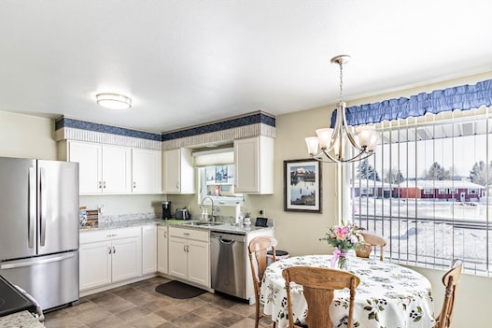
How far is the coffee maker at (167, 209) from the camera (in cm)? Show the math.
Edges: (166, 200), (167, 220)
True size ≈ 35.1 cm
Size in the image = sqrt((167 - 166)^2 + (220 - 200)^2) = 20 px
Focal length ≈ 290 px
Depth = focal length * true size / size in the image = 290 * 35.1 / 20 = 508.9 cm
